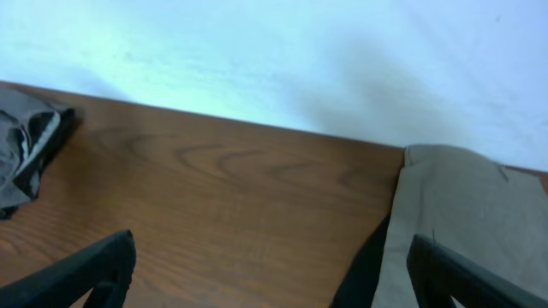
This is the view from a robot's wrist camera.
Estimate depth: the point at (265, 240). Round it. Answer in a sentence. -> The distance from the camera to the point at (265, 240) is 48 centimeters.
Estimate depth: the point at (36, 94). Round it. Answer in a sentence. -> The distance from the camera to the point at (36, 94) is 67 centimeters.
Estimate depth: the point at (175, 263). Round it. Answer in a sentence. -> The distance from the camera to the point at (175, 263) is 47 centimeters.
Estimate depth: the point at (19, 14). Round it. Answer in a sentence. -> The distance from the camera to the point at (19, 14) is 47 centimeters.
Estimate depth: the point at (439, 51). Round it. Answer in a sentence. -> The distance from the camera to the point at (439, 51) is 36 centimeters.
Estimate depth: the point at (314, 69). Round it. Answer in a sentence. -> The distance from the camera to the point at (314, 69) is 43 centimeters.
